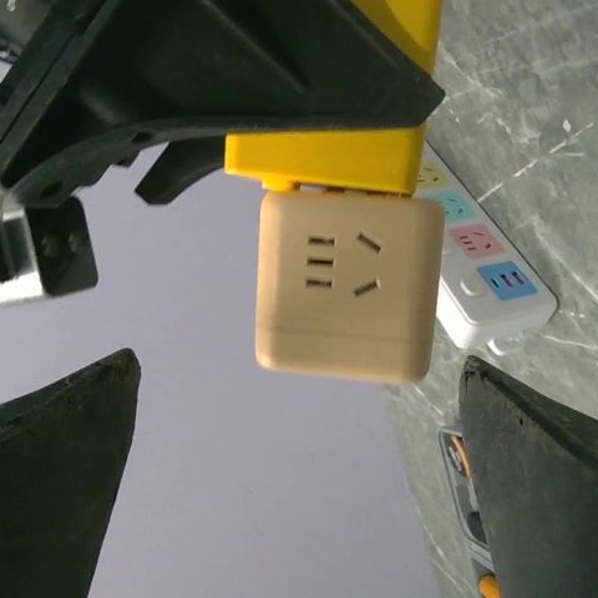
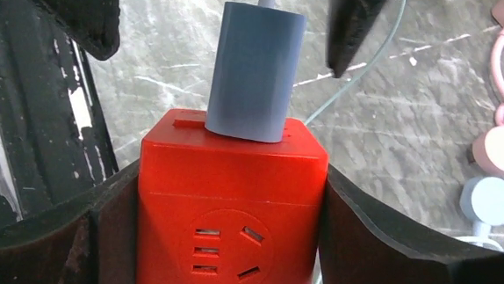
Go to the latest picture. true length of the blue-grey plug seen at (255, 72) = 0.041 m.
